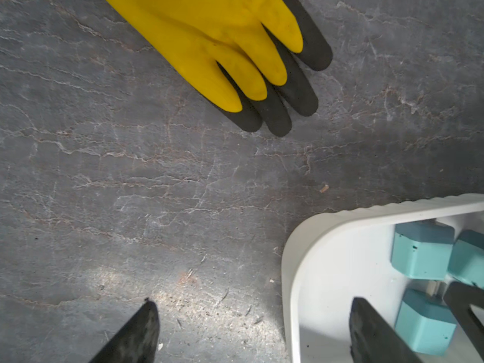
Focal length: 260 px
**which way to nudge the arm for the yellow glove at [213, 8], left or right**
Confirmed: left.

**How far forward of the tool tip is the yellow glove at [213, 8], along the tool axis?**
Approximately 5.7 inches.

